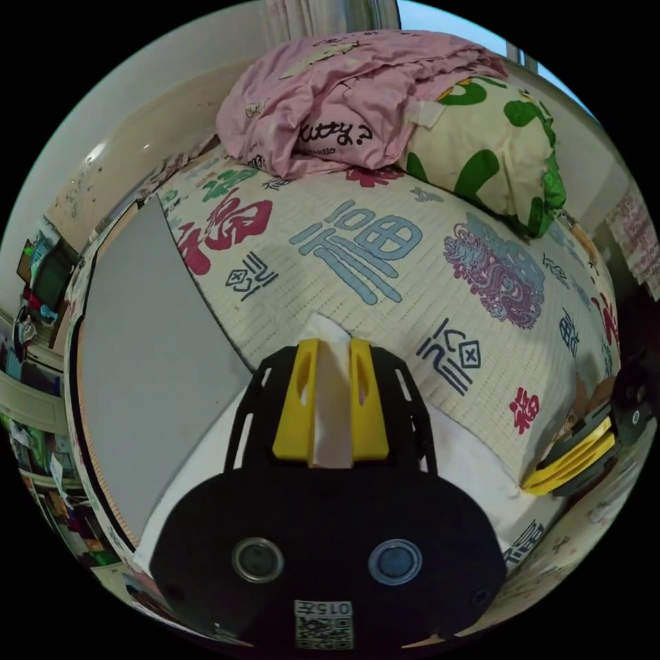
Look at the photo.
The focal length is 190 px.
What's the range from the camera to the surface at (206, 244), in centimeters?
25.4cm.
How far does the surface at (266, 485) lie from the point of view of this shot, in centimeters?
4.5cm.
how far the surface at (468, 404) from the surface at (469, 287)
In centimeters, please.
13.3cm.
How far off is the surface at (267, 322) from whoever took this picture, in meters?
0.196m.
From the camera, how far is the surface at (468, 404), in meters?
0.148m.
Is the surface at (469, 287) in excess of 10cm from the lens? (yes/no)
Yes.
